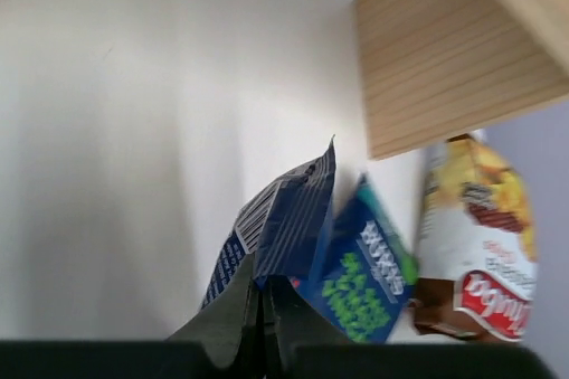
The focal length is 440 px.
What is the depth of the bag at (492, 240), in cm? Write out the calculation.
Real size ≈ 13.1 cm
Endpoints: (420, 233), (534, 244)
Size in the image = √((534 − 420)² + (244 − 233)²) = 115 px
Depth = focal length × real size / size in the image = 440 × 13.1 / 115 = 50.1 cm
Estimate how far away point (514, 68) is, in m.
0.375
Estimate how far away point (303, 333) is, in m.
0.084
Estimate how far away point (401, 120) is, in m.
0.457
